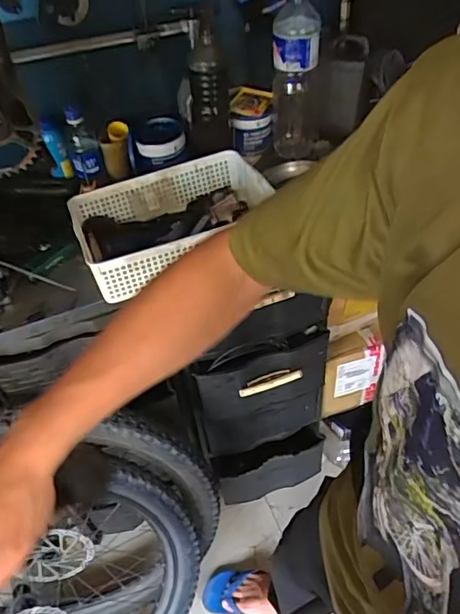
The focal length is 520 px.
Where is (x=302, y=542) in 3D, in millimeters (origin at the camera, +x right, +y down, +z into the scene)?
(116, 379, 818)

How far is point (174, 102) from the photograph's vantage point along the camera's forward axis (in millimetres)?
1094

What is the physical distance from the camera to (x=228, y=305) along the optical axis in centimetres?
45.3

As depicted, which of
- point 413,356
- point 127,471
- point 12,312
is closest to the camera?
point 413,356

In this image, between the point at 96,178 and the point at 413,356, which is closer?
the point at 413,356

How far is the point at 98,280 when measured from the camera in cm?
79.2

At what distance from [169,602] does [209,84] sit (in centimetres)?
106.2

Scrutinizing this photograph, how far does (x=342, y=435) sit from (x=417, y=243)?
1.321 metres

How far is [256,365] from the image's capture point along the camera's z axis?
42.26 inches

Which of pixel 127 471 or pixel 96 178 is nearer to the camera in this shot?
pixel 127 471

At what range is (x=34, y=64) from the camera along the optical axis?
95.5 centimetres

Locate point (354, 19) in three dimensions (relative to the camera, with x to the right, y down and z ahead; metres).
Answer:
(0.242, -0.561, 1.069)

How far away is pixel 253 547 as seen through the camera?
1355 mm

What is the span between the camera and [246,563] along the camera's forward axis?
1324mm

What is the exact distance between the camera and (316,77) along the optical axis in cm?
103.3

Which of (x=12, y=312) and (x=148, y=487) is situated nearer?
(x=12, y=312)

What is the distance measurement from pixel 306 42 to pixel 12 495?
896 millimetres

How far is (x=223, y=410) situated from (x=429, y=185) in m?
0.917

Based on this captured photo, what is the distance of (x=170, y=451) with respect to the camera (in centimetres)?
99.0

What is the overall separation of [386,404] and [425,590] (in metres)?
0.128

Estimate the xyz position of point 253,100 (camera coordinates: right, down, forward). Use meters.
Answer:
(0.048, -0.422, 1.104)

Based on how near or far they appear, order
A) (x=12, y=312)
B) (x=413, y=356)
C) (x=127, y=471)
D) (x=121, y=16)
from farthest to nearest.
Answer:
(x=121, y=16) > (x=127, y=471) > (x=12, y=312) > (x=413, y=356)

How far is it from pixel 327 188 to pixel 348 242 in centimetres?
3.8
